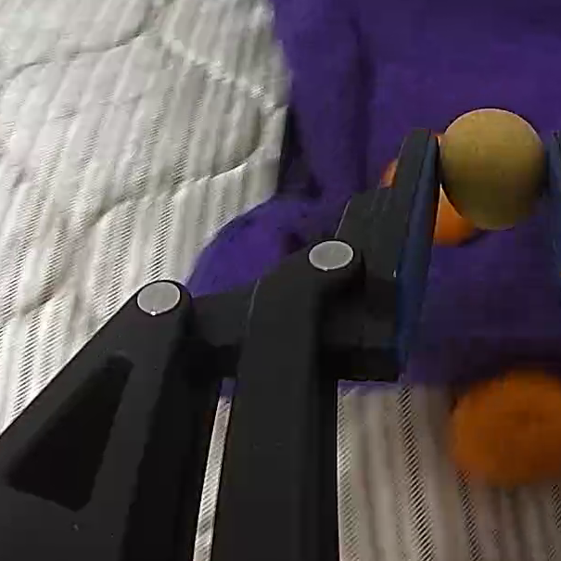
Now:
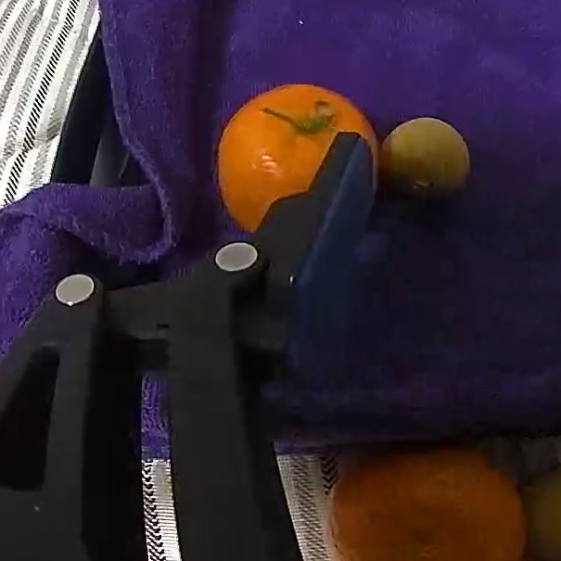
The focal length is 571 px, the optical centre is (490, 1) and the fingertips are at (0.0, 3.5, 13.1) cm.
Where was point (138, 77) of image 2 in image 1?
[314, 125]
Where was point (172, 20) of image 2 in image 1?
[334, 83]
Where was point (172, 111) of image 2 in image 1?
[342, 150]
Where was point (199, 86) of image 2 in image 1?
[355, 133]
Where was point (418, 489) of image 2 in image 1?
[520, 392]
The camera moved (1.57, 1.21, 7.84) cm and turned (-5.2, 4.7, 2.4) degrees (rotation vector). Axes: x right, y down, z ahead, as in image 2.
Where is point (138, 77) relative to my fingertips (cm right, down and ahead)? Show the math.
In image 1: (314, 125)
Lens distortion: too large to triangulate
Depth ≈ 13.7 cm
Right of the camera ≈ -9.9 cm
Down from the camera ≈ 2.1 cm
Offset = (right, down, depth) - fingertips = (-9.9, 2.1, 13.7) - (0.0, 3.5, 13.1) = (-9.9, -1.4, 0.6) cm
Between the fingers? no
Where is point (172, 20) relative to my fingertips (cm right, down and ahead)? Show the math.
In image 1: (334, 83)
Lens distortion: too large to triangulate
Depth ≈ 15.9 cm
Right of the camera ≈ -10.0 cm
Down from the camera ≈ 0.6 cm
Offset = (right, down, depth) - fingertips = (-10.0, 0.6, 15.9) - (0.0, 3.5, 13.1) = (-10.0, -2.9, 2.8) cm
Between the fingers? no
